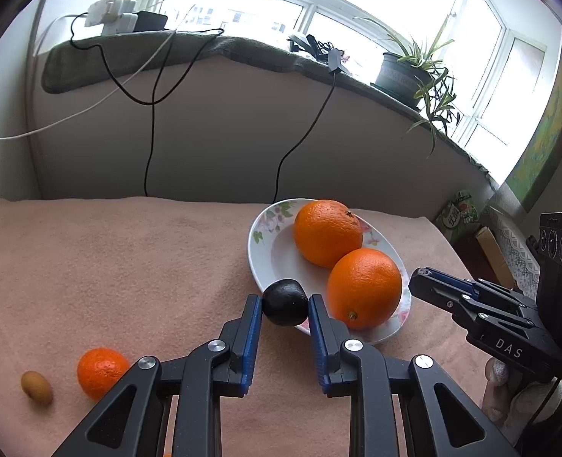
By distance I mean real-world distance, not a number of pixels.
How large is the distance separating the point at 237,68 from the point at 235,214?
0.22 meters

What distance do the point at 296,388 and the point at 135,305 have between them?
0.463ft

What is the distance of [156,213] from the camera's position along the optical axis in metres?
0.23

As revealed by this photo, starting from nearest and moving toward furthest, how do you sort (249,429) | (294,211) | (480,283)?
(249,429), (480,283), (294,211)

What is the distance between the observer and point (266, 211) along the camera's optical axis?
0.23m

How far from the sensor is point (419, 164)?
0.53 meters

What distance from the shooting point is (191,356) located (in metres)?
0.07

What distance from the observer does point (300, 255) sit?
0.24 metres

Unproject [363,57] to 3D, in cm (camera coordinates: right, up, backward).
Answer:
(42.4, 90.6, -92.4)

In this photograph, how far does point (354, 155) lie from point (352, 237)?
12.09 inches

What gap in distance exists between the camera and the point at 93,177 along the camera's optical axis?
0.31m

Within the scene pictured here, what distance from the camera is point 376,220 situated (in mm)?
360

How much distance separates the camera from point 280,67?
29.5 centimetres

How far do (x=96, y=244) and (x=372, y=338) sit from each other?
10.34 inches

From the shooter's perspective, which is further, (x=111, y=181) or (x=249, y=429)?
(x=111, y=181)

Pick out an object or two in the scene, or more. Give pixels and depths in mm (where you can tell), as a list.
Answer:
- potted plant (406, 74): 393 mm
- tan kumquat (36, 388)
- small dark cherry (285, 303): 109 mm
- white floral plate (265, 251): 211 mm
- mandarin (102, 372)

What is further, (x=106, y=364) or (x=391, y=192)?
(x=391, y=192)

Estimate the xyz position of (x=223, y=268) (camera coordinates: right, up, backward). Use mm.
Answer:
(-52, -36, -206)
